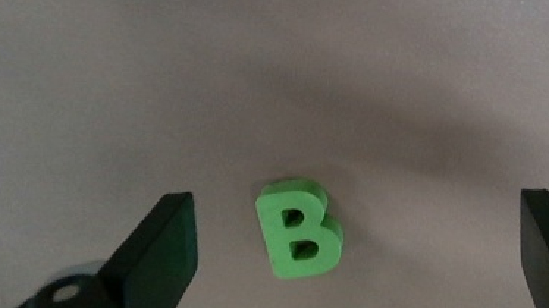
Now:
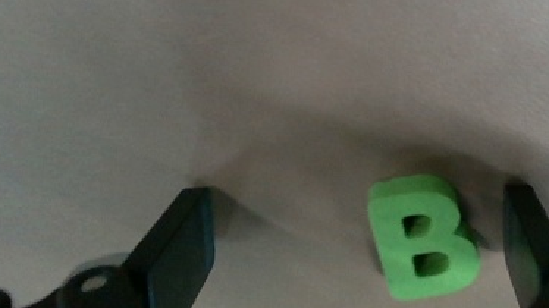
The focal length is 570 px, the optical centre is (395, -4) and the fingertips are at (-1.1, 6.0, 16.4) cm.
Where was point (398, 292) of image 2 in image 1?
[280, 271]
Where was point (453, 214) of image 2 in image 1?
[319, 209]
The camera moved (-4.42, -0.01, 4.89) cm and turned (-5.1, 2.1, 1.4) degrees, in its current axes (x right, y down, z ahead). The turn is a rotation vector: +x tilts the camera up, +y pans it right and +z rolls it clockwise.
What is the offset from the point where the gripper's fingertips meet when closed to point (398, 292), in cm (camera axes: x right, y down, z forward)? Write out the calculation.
Match in image 1: (280, 271)
Lens distortion: small
With the camera's turn undone = (280, 271) rotated by (5.1, -2.1, -1.4) degrees = (269, 216)
Disparity in x = 269 - 398 = -129 px
Pixels from centre = 269 - 395 = -126 px
Depth = (focal length * move right - pixels from centre * move ahead) / disparity = (570 * (-4.42) - (-126) * 4.89) / (-129) = (-2519.4 - (-616.14)) / (-129) = -1903.26 / (-129) = 14.8 cm
Right of the camera = (x - centre x) * depth / focal length = (398 - 395) * 14.8 / 570 = 0.1 cm
Down from the camera = (y - centre y) * depth / focal length = (292 - (-4)) * 14.8 / 570 = 7.7 cm
Offset = (right, down, depth) - fingertips = (0.1, 7.7, 14.8) - (-1.1, 6.0, 16.4) = (1.2, 1.7, -1.6) cm
Between the fingers? maybe
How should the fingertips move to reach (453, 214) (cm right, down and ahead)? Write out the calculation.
Match in image 1: (319, 209)
Lens distortion: small
With the camera's turn undone = (319, 209) rotated by (5.1, -2.1, -1.4) degrees = (305, 156)
Disparity in x = 305 - 453 = -148 px
Pixels from centre = 305 - 395 = -90 px
Depth = (focal length * move right - pixels from centre * move ahead) / disparity = (570 * (-4.42) - (-90) * 4.89) / (-148) = (-2519.4 - (-440.1)) / (-148) = -2079.3 / (-148) = 14.0 cm
Right of the camera = (x - centre x) * depth / focal length = (453 - 395) * 14.0 / 570 = 1.4 cm
Down from the camera = (y - centre y) * depth / focal length = (214 - (-4)) * 14.0 / 570 = 5.4 cm
Offset = (right, down, depth) - fingertips = (1.4, 5.4, 14.0) - (-1.1, 6.0, 16.4) = (2.5, -0.6, -2.4) cm
Between the fingers? maybe
